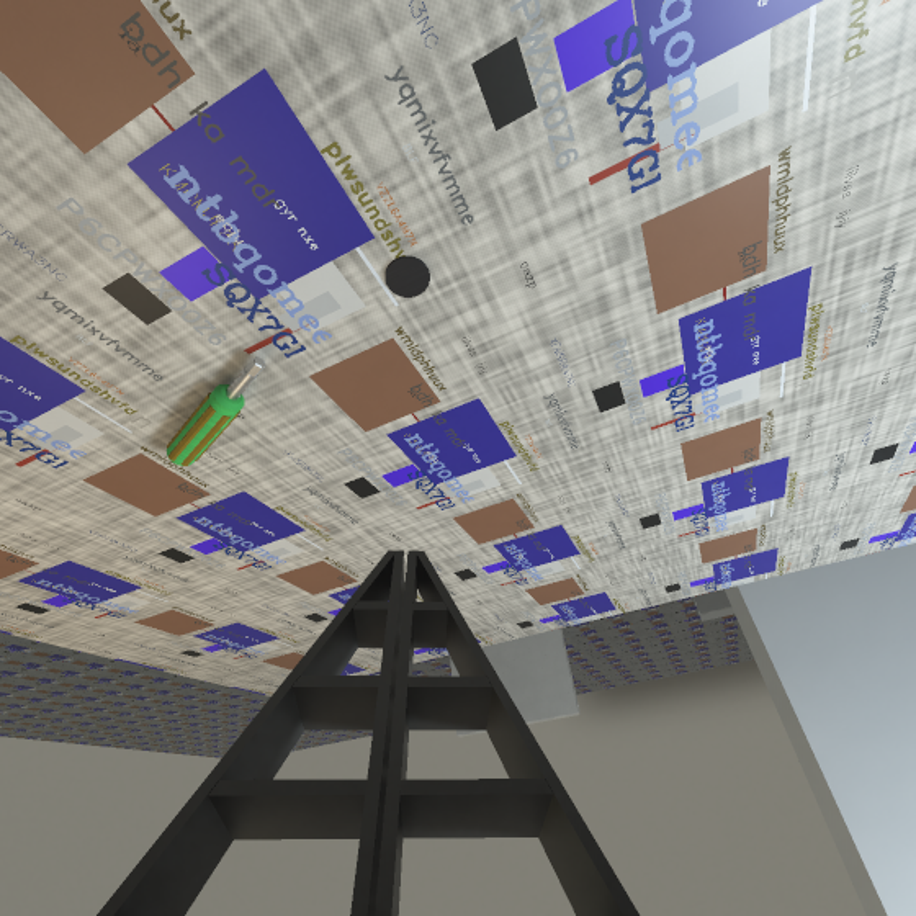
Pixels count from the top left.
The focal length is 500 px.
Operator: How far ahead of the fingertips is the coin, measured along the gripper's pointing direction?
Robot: About 21.3 centimetres.
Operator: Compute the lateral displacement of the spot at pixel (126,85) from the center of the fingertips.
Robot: Left: 11.5 centimetres.
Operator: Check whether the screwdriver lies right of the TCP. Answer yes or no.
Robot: No.
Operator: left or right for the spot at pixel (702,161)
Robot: Right.
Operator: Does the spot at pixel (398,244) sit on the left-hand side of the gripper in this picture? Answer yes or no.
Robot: Yes.
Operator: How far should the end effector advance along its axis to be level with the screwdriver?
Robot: About 21.1 centimetres.
